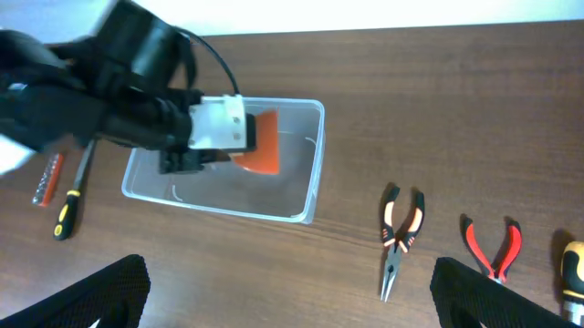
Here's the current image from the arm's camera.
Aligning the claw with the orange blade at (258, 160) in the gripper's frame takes 4.8 cm left and 10.8 cm down.
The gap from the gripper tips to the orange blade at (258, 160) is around 34.9 cm.
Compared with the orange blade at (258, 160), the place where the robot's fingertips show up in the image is lower.
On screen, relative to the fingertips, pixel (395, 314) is lower.
